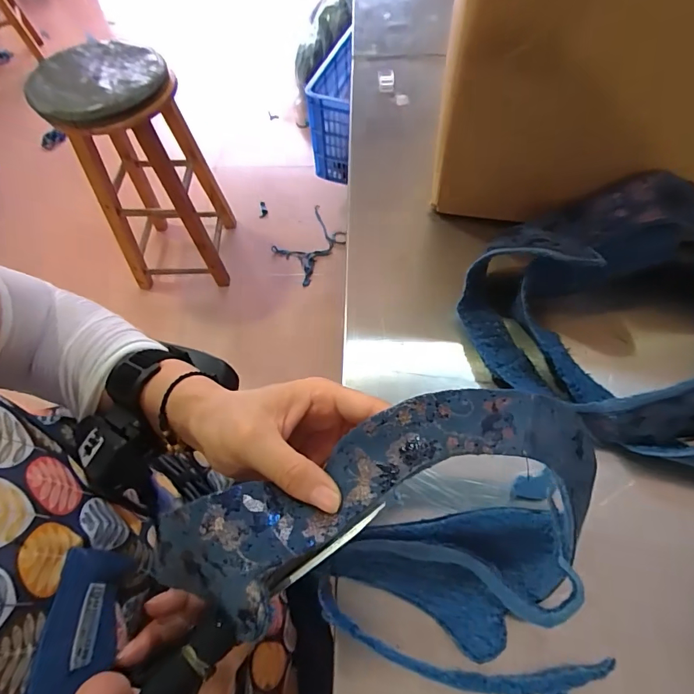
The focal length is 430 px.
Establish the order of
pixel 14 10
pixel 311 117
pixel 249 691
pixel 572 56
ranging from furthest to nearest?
pixel 14 10 > pixel 311 117 > pixel 249 691 > pixel 572 56

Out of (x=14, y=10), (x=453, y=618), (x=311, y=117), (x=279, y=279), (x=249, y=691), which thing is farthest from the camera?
(x=14, y=10)

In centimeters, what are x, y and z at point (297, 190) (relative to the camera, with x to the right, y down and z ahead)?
(-18.3, -57.4, 158.8)

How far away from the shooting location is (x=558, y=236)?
1.036ft

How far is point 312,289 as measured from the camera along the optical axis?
1.429 meters

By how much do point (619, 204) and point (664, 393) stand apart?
0.469 ft

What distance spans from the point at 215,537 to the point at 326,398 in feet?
0.287

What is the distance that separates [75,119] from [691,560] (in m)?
1.175

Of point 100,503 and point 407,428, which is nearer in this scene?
point 407,428

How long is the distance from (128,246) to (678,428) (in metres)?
1.352

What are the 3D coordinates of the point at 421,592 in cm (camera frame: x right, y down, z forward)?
(4.1, 13.5, 23.9)

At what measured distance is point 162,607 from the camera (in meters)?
0.251

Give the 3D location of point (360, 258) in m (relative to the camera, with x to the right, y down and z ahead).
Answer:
(0.020, -0.132, 0.642)

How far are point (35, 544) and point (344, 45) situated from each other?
142.9 cm

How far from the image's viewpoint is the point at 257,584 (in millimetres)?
192

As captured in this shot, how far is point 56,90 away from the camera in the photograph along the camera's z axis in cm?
89.7

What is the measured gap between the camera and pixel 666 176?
30.2 cm

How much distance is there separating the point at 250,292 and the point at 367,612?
1.135 meters

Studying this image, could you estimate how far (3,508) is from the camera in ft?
0.691

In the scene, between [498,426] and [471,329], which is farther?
[471,329]

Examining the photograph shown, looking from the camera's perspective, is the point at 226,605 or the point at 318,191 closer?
the point at 226,605

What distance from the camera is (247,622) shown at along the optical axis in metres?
0.191

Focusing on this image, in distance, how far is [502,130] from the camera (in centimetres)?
31.5
